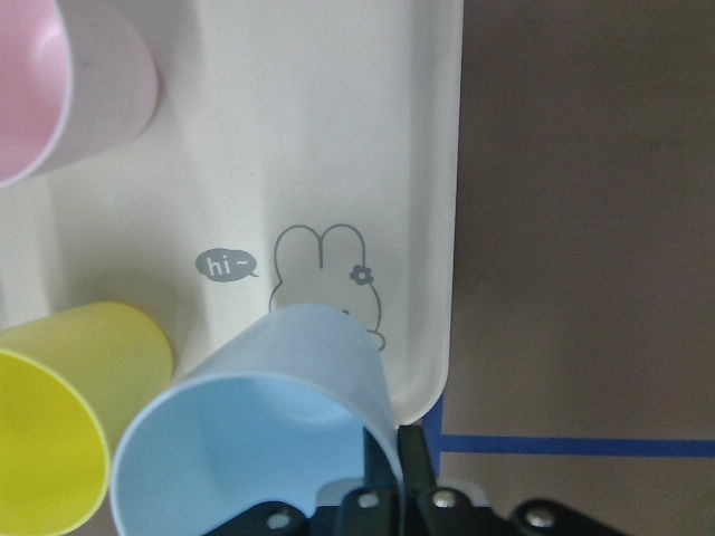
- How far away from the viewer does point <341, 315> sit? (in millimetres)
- 211 mm
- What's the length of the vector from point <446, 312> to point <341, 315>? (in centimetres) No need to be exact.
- 5 cm
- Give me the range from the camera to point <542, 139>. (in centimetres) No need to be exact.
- 22 cm
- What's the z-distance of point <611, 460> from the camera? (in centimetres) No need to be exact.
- 26 cm
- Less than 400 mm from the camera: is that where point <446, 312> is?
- yes
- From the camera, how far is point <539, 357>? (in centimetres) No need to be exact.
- 25 cm
